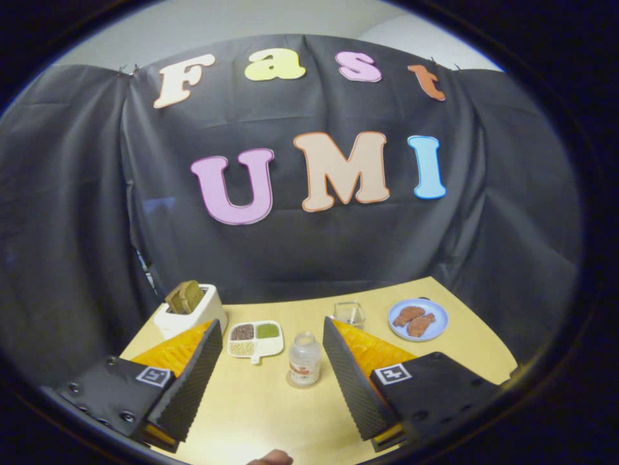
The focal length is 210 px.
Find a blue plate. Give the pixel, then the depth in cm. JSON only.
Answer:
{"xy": [418, 320], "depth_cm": 50.5}

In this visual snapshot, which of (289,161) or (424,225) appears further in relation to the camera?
(424,225)

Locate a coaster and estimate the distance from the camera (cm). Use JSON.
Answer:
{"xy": [305, 384], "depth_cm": 33.5}

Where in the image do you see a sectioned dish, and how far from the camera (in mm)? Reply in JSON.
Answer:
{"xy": [255, 339], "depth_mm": 464}

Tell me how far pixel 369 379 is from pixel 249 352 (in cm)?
47.2

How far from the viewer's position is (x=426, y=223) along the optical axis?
79.2cm

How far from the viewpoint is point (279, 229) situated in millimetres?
733

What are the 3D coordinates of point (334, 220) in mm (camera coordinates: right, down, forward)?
(89, -49, 747)

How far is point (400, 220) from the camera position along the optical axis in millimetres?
779

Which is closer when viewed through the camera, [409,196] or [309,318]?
[309,318]

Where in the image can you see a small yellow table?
(260, 400)

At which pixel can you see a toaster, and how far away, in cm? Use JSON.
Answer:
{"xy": [191, 311], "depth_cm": 43.2}

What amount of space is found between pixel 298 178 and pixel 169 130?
1.816 ft

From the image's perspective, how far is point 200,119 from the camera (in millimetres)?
594

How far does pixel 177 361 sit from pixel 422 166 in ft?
3.076

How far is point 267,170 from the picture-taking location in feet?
2.211

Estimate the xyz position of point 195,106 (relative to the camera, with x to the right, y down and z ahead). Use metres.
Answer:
(-0.405, -0.559, 0.576)

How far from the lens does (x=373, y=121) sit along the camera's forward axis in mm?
667

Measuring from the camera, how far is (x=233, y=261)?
744 millimetres

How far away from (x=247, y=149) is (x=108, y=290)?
80.8 cm

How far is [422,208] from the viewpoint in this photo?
30.64 inches
